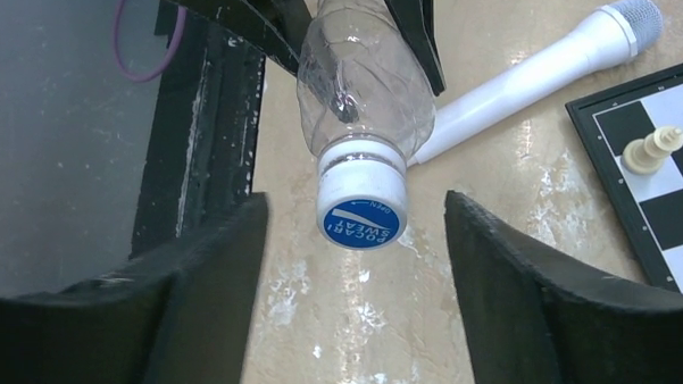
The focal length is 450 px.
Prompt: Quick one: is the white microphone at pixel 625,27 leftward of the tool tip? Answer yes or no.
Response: No.

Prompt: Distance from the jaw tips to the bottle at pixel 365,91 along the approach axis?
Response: 4.1 cm.

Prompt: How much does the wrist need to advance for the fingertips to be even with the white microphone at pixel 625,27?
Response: 19.3 cm.

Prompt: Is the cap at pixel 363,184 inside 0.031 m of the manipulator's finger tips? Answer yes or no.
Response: Yes.

